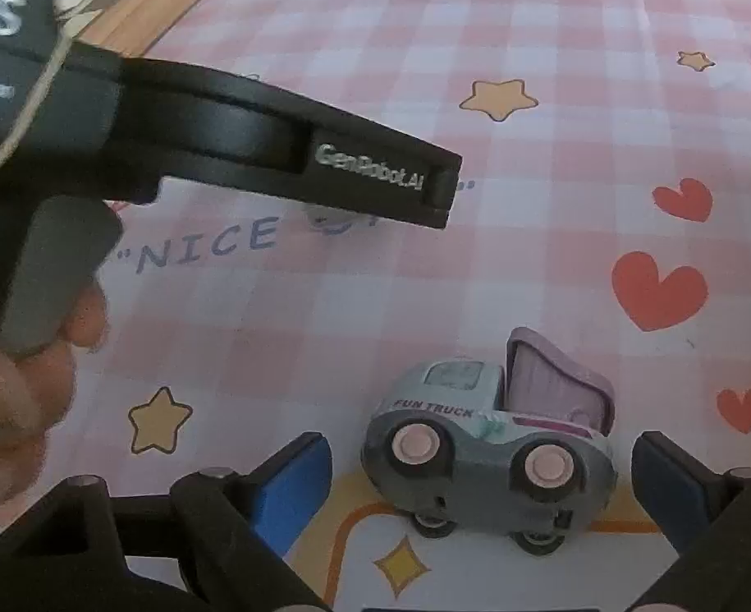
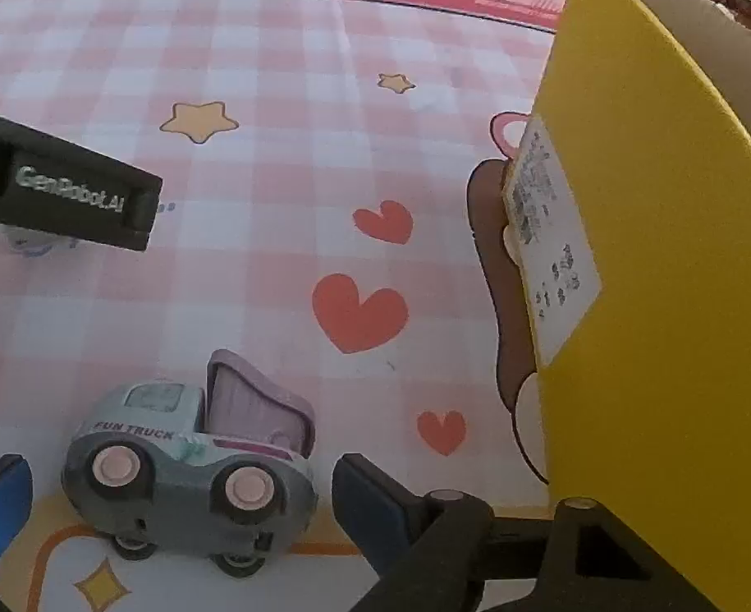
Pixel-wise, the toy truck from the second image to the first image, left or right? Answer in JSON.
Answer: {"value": "right"}
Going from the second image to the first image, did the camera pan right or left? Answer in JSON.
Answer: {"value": "left"}
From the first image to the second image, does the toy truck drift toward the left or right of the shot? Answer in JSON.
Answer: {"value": "left"}
